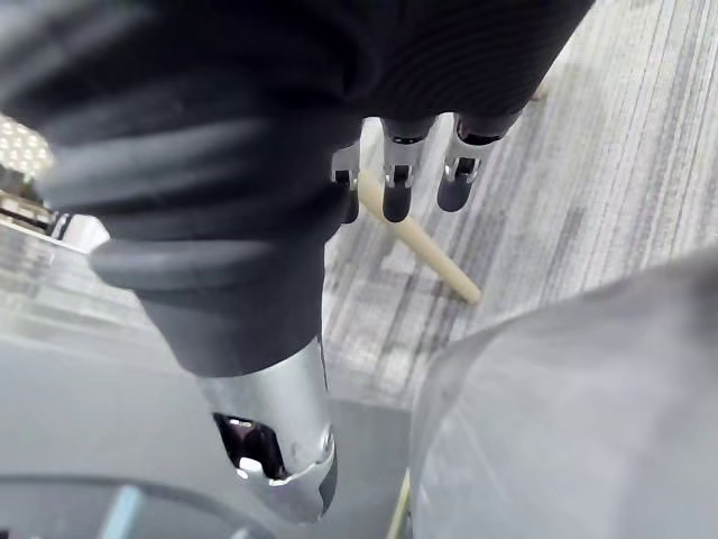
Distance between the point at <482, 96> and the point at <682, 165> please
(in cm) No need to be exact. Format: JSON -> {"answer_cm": 49}
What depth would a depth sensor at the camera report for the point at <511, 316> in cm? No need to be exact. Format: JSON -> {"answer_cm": 45}
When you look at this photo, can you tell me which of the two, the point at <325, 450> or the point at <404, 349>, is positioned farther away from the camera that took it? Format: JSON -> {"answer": "point at <404, 349>"}
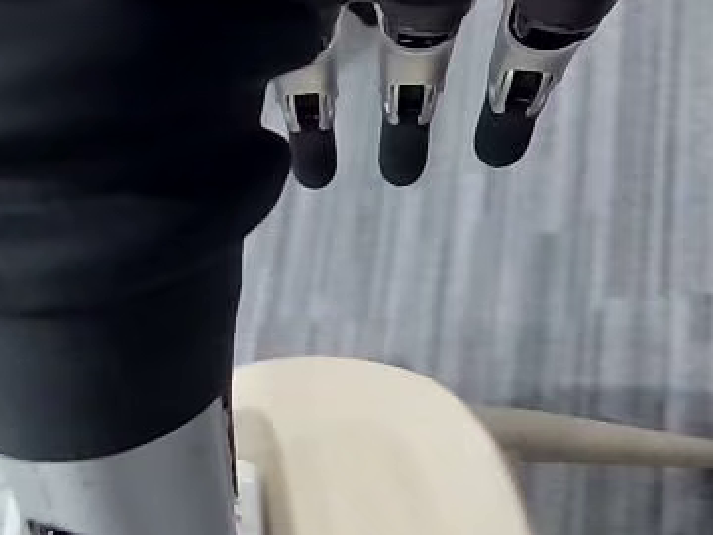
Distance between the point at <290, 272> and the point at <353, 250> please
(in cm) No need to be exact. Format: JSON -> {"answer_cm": 15}
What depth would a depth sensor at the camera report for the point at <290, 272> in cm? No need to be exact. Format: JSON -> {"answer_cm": 105}
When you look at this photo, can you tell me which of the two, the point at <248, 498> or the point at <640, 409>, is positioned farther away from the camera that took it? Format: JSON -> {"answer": "point at <640, 409>"}
